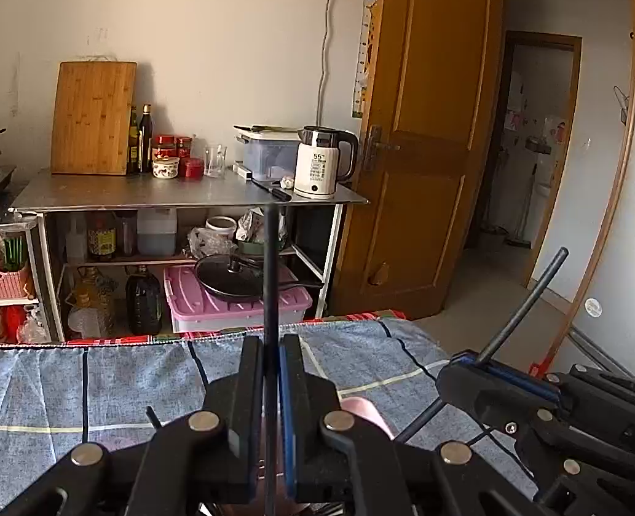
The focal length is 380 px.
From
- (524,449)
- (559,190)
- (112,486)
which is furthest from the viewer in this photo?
(559,190)

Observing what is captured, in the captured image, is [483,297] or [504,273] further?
[504,273]

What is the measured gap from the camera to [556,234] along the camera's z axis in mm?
2468

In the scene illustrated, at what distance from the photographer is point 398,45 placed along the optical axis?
1280 mm

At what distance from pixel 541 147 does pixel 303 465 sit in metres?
4.243

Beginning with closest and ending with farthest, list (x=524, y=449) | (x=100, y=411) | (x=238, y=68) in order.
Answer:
1. (x=524, y=449)
2. (x=100, y=411)
3. (x=238, y=68)

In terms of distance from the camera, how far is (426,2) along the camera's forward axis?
1.247 m

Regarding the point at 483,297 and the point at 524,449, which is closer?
the point at 524,449

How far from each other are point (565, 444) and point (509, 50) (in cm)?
353.3

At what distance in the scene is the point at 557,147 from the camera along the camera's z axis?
3.170 meters

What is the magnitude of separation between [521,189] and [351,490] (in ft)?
13.709

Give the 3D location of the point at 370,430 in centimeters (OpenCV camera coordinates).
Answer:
(1.3, 3.9, 7.9)

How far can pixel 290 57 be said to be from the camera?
146.5 cm

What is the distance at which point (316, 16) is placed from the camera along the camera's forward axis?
143.0 centimetres

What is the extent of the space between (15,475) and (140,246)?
1.220 metres

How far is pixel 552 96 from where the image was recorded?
276.0 centimetres

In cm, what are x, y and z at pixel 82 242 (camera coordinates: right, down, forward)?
(-88.5, -5.7, 123.6)

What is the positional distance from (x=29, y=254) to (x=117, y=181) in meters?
0.430

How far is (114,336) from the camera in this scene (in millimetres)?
1395

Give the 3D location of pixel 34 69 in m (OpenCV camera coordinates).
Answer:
(-1.042, -0.720, 0.995)

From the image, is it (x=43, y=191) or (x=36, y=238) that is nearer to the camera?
(x=36, y=238)

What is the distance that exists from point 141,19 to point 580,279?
3080mm

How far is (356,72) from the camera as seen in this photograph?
5.389 ft
